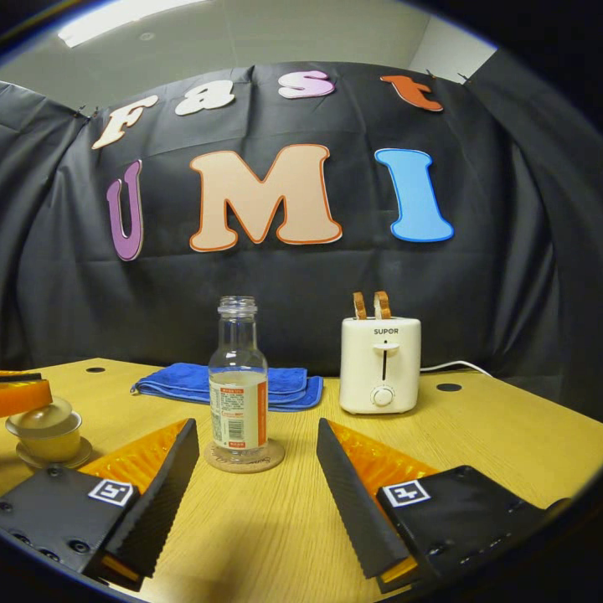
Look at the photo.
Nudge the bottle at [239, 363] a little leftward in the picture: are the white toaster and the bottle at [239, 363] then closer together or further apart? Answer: Further apart
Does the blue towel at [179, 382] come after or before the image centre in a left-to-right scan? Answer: Before
